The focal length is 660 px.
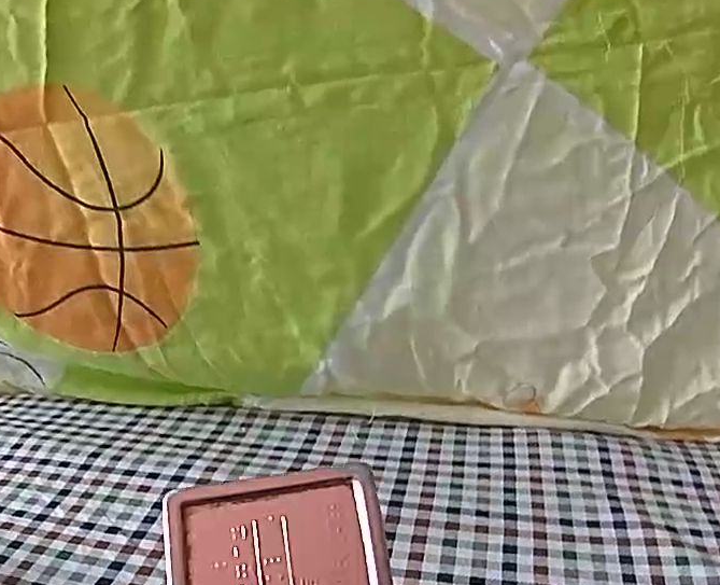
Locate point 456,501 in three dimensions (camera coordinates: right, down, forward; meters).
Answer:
(0.047, 0.097, 0.301)

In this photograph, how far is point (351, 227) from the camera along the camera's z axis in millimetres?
343

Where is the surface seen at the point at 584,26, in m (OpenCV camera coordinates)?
(0.118, -0.145, 0.316)

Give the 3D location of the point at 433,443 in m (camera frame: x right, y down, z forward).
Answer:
(0.041, 0.082, 0.359)

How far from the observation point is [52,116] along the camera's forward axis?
0.329 meters

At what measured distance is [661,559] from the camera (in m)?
0.256

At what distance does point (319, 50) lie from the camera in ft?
1.059

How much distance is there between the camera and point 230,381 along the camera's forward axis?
1.222 ft

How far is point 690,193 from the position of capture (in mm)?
332

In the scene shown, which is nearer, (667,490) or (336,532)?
(336,532)

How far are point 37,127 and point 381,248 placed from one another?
200 millimetres

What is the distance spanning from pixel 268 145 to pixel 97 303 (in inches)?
5.09

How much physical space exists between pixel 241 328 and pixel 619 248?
0.210m

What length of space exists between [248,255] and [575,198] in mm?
175

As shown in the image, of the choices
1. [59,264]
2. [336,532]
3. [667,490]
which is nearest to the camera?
[336,532]

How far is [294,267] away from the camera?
0.349m

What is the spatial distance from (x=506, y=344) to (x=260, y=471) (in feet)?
0.492

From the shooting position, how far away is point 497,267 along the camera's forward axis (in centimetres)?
34.7

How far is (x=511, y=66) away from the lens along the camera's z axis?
322 mm

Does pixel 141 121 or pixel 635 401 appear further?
pixel 635 401

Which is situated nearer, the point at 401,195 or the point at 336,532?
the point at 336,532

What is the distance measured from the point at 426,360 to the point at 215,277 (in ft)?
0.404

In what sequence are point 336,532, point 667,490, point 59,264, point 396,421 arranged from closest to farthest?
point 336,532 < point 667,490 < point 59,264 < point 396,421
